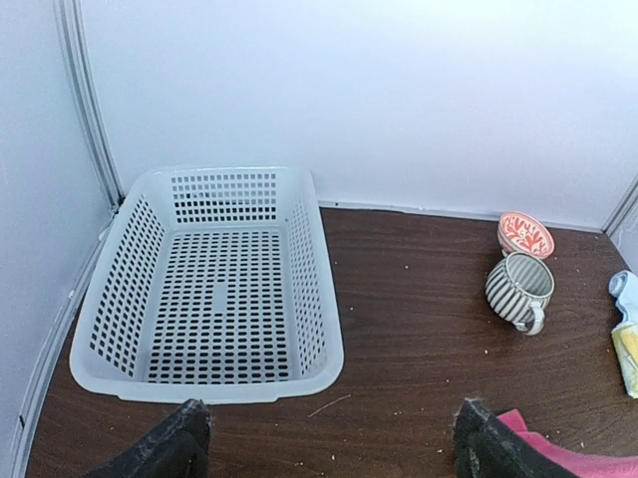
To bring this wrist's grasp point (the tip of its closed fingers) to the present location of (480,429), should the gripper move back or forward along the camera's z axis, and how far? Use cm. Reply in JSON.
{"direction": "back", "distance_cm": 2.1}

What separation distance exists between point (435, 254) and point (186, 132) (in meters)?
0.468

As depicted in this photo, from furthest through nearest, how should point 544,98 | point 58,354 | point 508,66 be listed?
point 544,98 → point 508,66 → point 58,354

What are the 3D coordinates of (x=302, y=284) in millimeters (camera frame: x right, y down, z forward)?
(-30, 43, 407)

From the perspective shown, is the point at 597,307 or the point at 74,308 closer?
the point at 74,308

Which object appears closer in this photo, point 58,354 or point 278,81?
point 58,354

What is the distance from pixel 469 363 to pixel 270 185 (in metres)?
0.384

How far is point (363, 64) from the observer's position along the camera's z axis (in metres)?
0.445

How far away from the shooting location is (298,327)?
1.292 ft

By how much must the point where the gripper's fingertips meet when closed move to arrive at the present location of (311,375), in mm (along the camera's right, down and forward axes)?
(-16, 66, 207)

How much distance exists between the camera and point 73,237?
467mm

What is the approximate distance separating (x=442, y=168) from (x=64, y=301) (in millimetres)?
699

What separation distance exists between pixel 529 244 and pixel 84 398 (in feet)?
2.437

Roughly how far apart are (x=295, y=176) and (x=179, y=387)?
0.341m

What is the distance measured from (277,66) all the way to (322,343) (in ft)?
1.283

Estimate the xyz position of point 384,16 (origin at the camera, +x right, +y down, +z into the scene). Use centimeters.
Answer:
(8.1, -33.0, 39.3)

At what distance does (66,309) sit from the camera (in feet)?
1.332

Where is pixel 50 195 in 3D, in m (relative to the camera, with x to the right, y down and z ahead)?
(-0.434, -0.084, 0.397)

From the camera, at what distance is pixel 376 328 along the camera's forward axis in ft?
1.416

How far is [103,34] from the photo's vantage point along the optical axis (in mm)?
369

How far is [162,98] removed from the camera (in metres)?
0.464

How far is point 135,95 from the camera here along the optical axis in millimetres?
453

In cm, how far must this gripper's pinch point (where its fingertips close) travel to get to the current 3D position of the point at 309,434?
27.6

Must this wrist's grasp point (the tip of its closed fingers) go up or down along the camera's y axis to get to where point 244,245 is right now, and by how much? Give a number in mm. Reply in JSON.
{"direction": "up", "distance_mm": 59}

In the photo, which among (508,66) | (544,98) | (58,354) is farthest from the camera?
(544,98)

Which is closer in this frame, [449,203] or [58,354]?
[58,354]

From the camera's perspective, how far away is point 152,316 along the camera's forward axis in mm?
395
